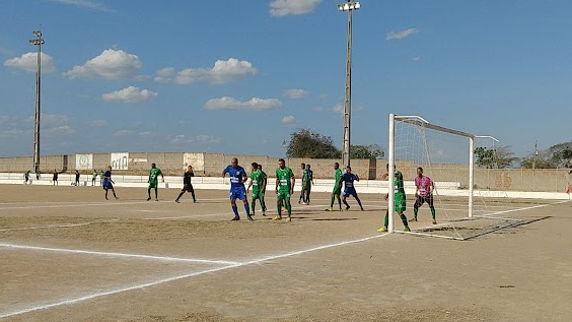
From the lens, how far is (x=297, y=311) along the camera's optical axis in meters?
6.74

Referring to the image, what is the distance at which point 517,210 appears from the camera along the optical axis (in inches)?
1032

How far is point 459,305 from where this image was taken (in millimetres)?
7138

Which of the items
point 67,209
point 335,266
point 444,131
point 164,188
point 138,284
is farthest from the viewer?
point 164,188

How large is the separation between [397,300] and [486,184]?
4423 centimetres

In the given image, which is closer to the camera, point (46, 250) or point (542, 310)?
point (542, 310)

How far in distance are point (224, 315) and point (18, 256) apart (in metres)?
5.87

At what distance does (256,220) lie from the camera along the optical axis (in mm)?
18632

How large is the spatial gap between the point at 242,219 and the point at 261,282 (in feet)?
35.2

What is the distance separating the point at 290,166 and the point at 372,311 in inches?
2204

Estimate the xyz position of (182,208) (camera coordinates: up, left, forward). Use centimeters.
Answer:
(-198, 431, 2455)

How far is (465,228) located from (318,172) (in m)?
47.6

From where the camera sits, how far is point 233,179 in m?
18.2

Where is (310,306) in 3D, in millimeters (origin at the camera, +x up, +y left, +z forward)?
(-1720, -295, 6997)

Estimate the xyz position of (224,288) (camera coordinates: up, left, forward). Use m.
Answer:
(-1.71, 0.82, 7.92)

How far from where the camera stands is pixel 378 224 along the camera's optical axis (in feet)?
57.8

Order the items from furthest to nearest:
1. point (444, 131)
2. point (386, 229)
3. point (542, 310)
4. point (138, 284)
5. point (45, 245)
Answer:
point (444, 131), point (386, 229), point (45, 245), point (138, 284), point (542, 310)

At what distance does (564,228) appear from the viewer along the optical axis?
59.0ft

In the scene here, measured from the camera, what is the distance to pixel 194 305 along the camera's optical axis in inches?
273

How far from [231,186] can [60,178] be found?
169 ft

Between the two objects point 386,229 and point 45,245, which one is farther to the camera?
point 386,229

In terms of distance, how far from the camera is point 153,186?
96.1 ft

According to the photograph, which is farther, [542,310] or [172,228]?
[172,228]
